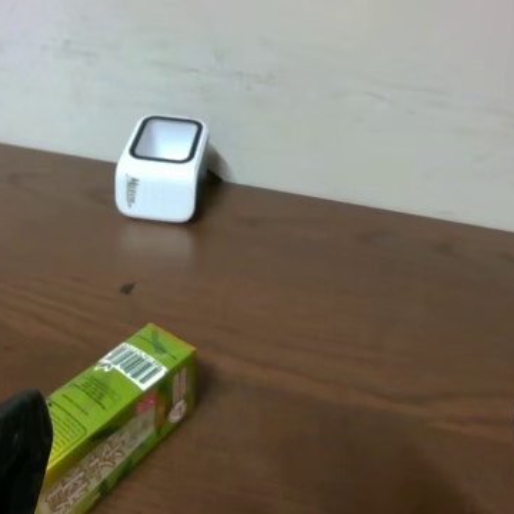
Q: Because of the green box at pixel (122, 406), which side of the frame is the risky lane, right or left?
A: Left.
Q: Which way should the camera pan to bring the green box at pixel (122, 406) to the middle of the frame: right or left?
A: Left.
